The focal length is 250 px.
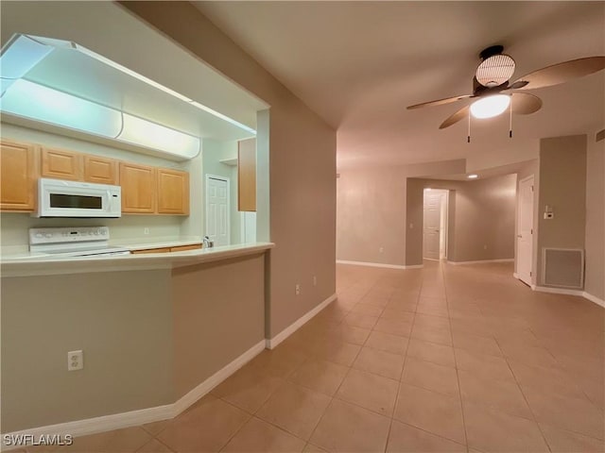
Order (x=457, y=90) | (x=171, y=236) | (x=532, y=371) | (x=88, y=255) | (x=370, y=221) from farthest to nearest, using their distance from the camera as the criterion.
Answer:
(x=370, y=221)
(x=171, y=236)
(x=88, y=255)
(x=457, y=90)
(x=532, y=371)

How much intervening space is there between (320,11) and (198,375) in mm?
2543

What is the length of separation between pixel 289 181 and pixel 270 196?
1.30ft

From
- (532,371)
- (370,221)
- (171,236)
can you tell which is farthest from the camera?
(370,221)

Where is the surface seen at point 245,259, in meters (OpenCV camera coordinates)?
(-0.50, 0.28, 2.16)

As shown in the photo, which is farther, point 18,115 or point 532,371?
point 18,115

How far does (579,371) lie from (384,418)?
1.79 m

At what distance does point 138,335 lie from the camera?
1522 millimetres

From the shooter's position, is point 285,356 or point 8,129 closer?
point 285,356

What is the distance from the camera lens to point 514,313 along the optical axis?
3240 mm

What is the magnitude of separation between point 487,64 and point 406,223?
15.0 ft

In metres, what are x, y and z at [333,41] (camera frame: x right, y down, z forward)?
(0.23, -1.35, 1.82)

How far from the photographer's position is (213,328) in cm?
186

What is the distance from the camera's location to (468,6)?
150 cm

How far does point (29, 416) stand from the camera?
1.37 m

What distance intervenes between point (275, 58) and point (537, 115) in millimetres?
3432

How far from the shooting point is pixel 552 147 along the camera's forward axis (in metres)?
4.04

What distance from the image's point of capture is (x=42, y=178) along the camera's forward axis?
2.74m

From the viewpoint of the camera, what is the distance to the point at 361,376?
197cm

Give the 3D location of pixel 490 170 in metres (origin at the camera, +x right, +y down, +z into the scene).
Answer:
(3.84, -1.15, 5.08)

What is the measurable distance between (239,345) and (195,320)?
0.58 m

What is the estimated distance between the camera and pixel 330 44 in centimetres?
185
